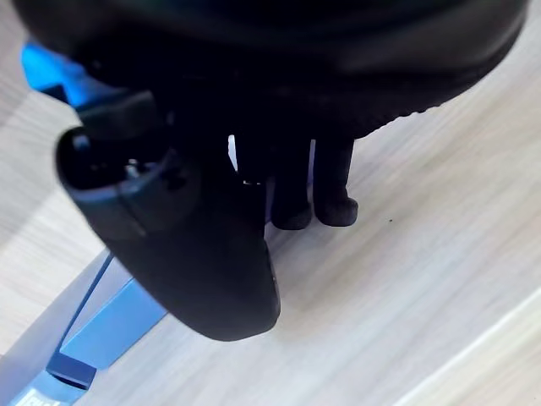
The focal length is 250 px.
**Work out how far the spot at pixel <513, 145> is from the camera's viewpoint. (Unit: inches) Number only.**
3.7

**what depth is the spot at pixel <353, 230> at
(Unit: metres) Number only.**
0.120

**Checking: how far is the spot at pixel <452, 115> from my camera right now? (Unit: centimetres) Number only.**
12.8

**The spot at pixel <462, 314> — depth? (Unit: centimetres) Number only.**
7.4

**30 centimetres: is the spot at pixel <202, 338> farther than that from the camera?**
no

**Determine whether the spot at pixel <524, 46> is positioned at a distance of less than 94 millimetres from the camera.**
no

